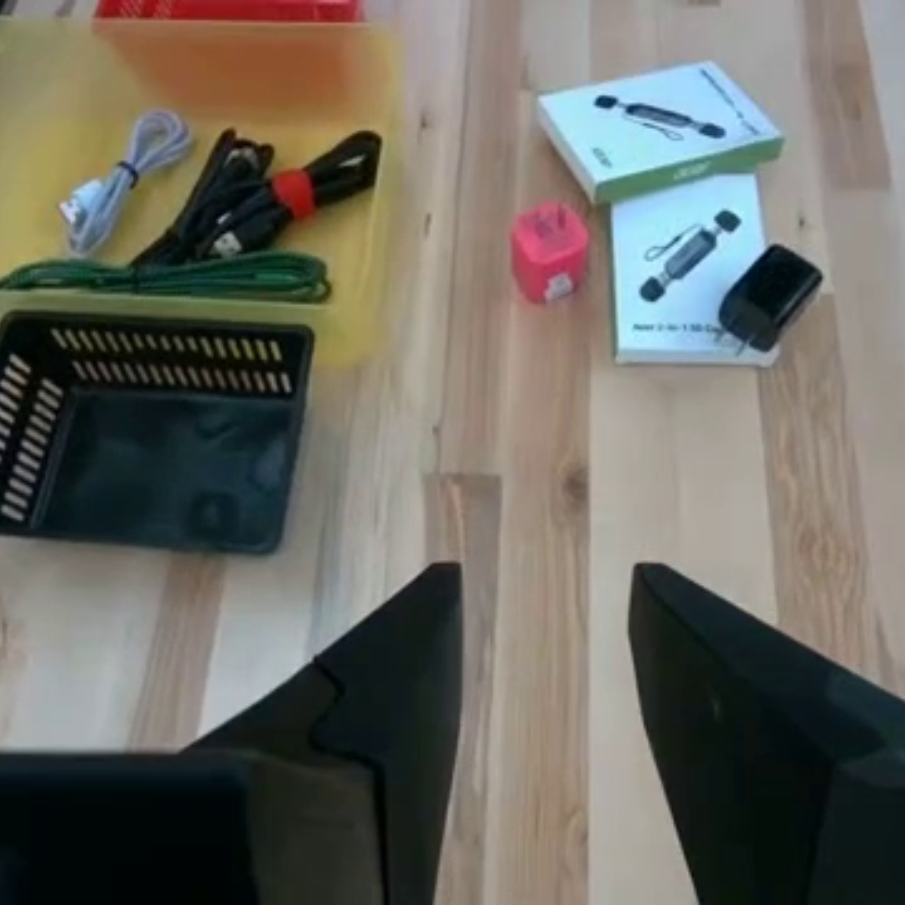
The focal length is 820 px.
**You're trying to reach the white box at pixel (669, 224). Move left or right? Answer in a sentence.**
For alignment with the white box at pixel (669, 224), the direction of travel is right.

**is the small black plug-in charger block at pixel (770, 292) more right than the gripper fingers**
yes

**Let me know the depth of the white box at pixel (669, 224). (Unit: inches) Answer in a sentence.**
Looking through the camera, the white box at pixel (669, 224) is about 17.6 inches away.

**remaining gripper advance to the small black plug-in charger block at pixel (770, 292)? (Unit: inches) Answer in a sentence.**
Along the tool axis, the small black plug-in charger block at pixel (770, 292) sits beyond the tool tip by 11.9 inches.

